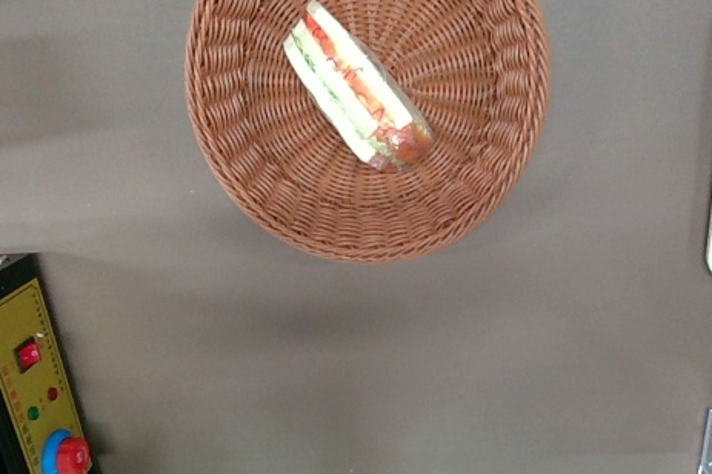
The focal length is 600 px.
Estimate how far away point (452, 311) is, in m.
0.614
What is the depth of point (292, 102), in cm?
52.5
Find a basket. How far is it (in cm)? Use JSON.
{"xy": [477, 96], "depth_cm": 51.8}
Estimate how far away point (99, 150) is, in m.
0.559
